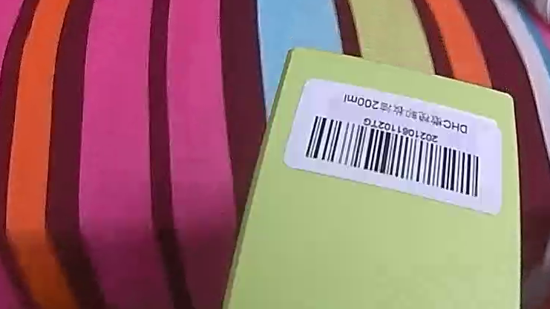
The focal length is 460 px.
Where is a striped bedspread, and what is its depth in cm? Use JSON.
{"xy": [20, 70], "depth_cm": 13.6}
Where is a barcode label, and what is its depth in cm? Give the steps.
Pixel: (399, 143)
Endpoints: (294, 119), (499, 167)
Apparent span = sqrt((499 - 294)^2 + (167 - 119)^2) = 211 px
Actual span: about 3.7 cm
Distance from the camera = focal length * actual span / apparent span = 460 * 3.7 / 211 = 8.1 cm
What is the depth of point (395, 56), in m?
0.172
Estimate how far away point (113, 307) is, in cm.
14.9
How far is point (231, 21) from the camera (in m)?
0.161
